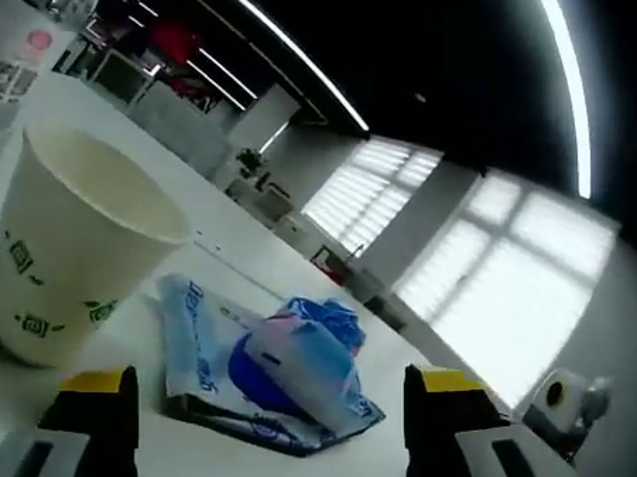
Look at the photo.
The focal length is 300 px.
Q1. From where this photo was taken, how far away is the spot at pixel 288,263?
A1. 30.1 inches

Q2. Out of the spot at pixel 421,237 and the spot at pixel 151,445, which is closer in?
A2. The spot at pixel 151,445

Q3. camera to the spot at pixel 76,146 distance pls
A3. 3.3 inches

